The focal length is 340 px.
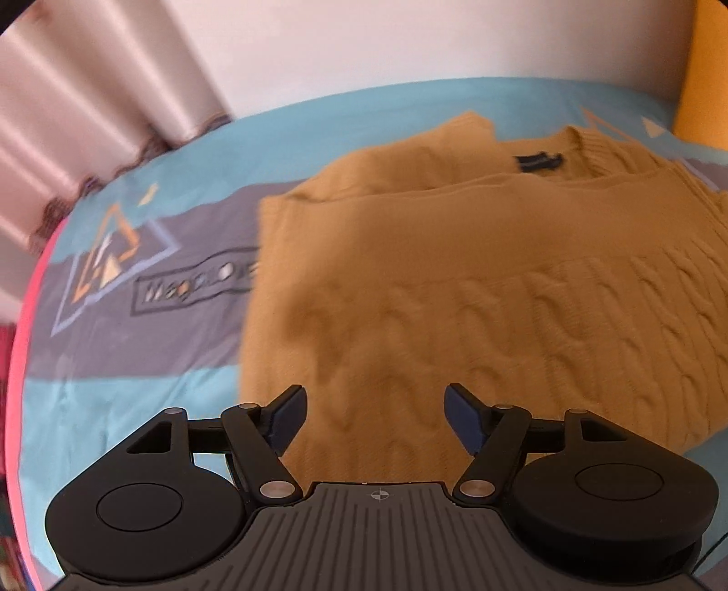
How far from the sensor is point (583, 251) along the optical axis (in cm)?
21.2

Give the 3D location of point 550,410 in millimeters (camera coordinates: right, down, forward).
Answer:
(103, 60, 183)

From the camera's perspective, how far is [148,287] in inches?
11.31

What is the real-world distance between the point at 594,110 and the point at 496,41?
0.140 m

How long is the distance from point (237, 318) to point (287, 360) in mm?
78

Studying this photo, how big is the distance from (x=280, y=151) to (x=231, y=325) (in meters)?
0.184

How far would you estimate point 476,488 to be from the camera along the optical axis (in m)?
0.062

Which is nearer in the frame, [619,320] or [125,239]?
[619,320]

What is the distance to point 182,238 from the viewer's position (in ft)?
0.983

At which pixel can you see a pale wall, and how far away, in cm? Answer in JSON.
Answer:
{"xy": [386, 50], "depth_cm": 28.6}

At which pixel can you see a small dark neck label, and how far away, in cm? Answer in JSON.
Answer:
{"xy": [537, 161], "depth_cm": 26.8}

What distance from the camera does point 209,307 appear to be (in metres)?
0.268

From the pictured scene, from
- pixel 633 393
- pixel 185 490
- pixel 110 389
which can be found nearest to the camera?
pixel 185 490

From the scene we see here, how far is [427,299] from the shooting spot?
0.217 metres

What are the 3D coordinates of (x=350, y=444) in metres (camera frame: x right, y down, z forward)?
(-0.018, 0.080, 0.197)

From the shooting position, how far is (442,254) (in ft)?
0.742

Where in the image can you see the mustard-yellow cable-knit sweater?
(477, 282)

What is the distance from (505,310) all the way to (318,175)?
0.198 m

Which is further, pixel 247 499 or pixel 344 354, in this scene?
pixel 344 354

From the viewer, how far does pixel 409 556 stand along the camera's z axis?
0.147 feet
